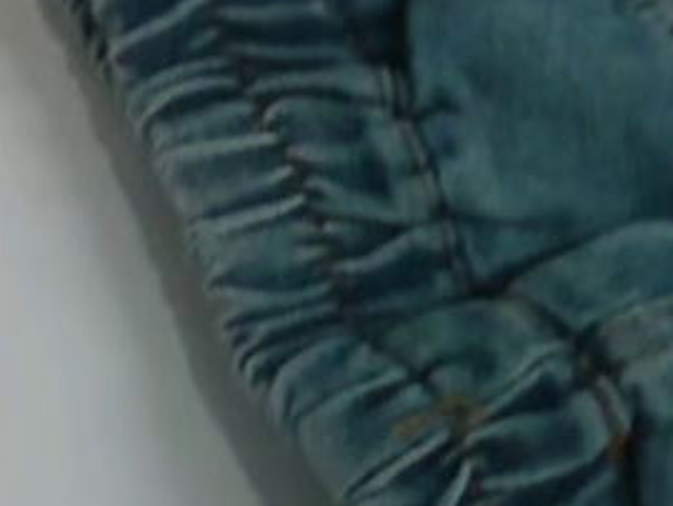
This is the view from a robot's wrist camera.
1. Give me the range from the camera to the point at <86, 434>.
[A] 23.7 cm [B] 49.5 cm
[A] 23.7 cm
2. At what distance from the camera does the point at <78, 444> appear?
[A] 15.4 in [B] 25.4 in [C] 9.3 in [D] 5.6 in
[C] 9.3 in
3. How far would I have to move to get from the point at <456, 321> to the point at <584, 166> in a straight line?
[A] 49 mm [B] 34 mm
[A] 49 mm
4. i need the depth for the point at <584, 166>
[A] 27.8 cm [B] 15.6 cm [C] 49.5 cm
[A] 27.8 cm
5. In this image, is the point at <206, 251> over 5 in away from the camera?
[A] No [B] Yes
[B] Yes
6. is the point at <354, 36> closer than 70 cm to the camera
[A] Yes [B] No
[A] Yes
